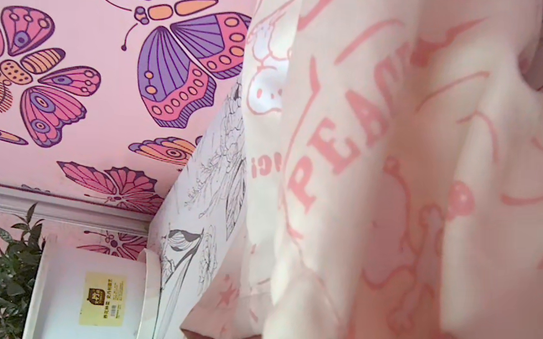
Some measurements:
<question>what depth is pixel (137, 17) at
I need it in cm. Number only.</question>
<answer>43.7</answer>
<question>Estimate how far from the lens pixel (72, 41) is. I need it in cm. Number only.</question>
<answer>47.1</answer>
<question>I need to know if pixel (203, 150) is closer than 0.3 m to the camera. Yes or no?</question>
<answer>No</answer>
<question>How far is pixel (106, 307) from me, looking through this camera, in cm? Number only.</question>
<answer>54.2</answer>
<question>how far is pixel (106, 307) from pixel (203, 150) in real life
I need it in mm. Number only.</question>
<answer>229</answer>
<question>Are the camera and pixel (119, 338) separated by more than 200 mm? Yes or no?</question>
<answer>Yes</answer>
